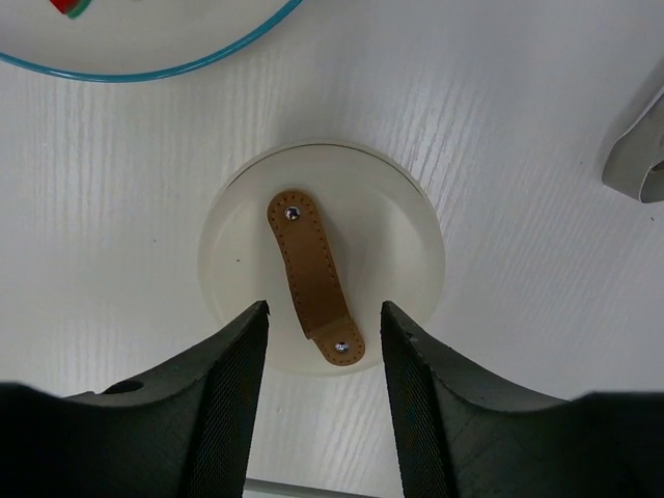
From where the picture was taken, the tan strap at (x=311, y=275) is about 0.152 meters away.
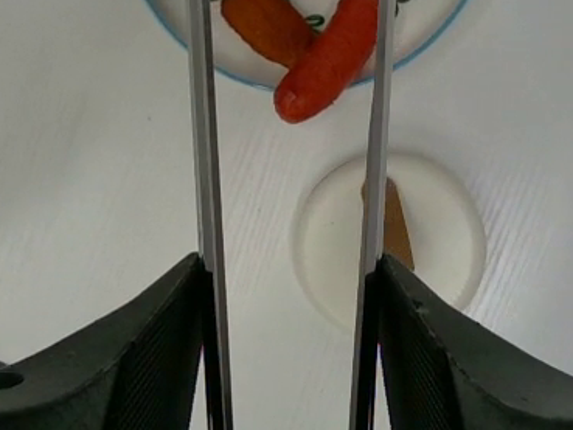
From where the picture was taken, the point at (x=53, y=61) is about 0.363 meters away.
